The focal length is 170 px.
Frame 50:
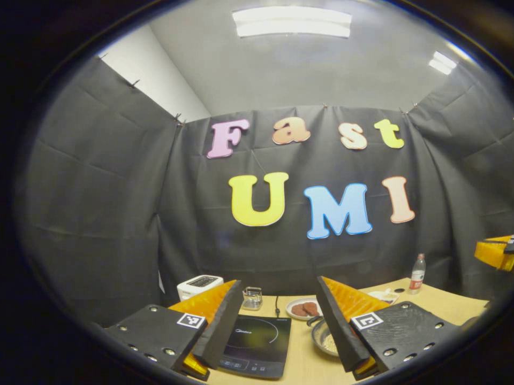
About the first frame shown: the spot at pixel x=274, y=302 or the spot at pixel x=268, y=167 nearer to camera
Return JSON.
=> {"result": "spot at pixel x=274, y=302"}
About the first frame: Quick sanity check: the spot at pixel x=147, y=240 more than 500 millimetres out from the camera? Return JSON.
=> {"result": true}
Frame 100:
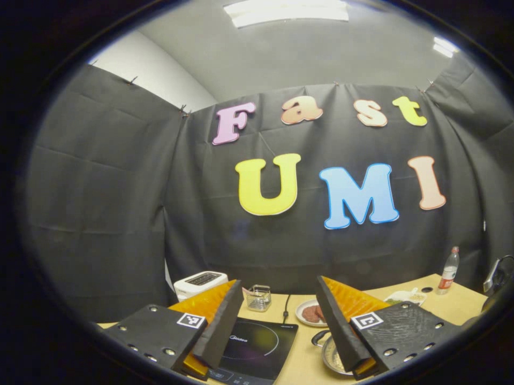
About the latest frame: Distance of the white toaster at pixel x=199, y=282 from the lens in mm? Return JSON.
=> {"result_mm": 532}
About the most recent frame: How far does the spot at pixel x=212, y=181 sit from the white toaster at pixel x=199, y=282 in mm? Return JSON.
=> {"result_mm": 616}
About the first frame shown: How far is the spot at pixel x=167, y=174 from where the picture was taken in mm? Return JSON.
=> {"result_mm": 1117}
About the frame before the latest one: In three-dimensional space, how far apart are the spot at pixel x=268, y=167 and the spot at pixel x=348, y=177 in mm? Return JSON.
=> {"result_mm": 485}
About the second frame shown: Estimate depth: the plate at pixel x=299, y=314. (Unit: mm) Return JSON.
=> {"result_mm": 463}
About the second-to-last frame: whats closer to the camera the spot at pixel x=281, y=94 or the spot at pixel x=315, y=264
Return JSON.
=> {"result": "spot at pixel x=315, y=264"}
